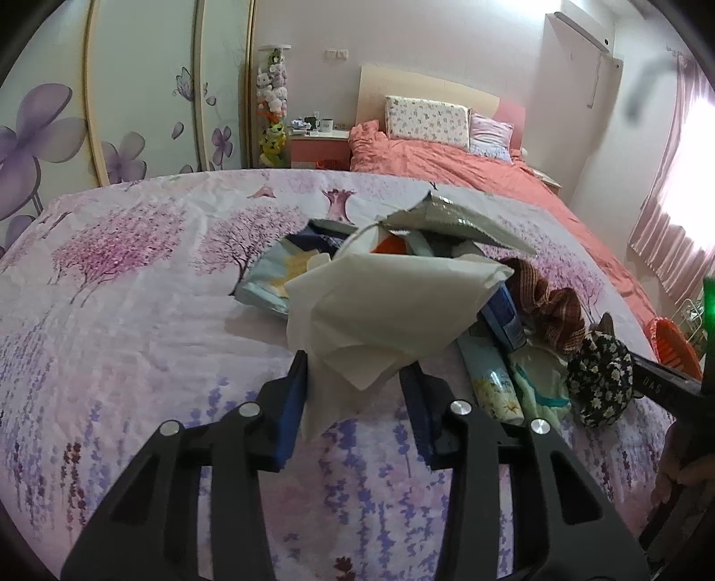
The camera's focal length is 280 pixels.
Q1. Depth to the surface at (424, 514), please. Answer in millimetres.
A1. 105 millimetres.

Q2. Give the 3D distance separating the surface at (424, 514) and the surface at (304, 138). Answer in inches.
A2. 78.9 inches.

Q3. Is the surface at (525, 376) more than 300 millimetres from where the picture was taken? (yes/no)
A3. No.

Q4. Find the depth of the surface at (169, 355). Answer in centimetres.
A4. 15.2 centimetres.

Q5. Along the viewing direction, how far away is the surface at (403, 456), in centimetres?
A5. 12.9 centimetres.

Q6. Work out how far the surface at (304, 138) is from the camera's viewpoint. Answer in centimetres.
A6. 167.3 centimetres.

